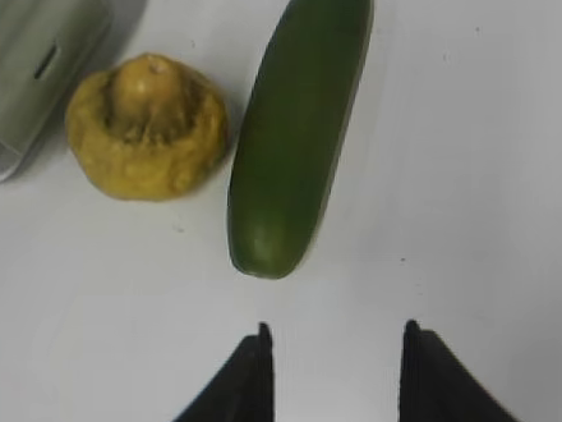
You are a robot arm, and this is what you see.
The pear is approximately 0.07 metres in width.
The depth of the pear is 0.27 metres.
